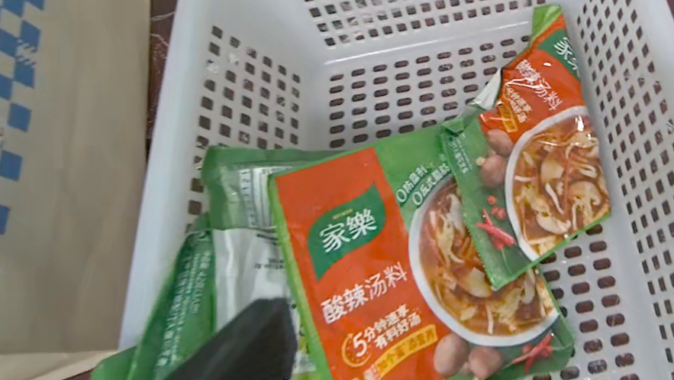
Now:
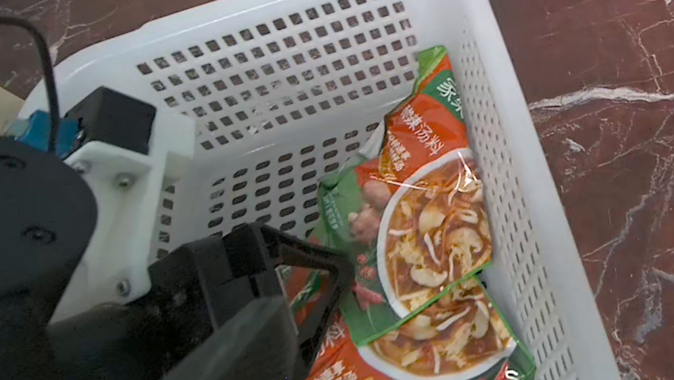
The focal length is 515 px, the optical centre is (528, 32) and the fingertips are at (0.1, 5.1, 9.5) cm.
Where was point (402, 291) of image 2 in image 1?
[531, 236]
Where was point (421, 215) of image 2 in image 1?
[542, 165]
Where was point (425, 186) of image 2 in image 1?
[545, 139]
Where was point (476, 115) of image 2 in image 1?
[594, 75]
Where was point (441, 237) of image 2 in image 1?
[563, 188]
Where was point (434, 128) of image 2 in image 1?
[553, 85]
